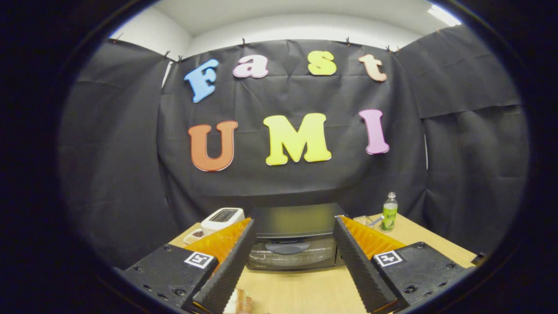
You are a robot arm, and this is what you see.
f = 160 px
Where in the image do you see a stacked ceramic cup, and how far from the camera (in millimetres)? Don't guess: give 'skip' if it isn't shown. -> skip
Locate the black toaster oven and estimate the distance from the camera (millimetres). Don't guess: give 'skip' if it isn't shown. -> x=293, y=235, 364 mm
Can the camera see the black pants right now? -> no
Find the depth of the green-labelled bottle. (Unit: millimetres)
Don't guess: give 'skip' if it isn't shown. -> 464 mm
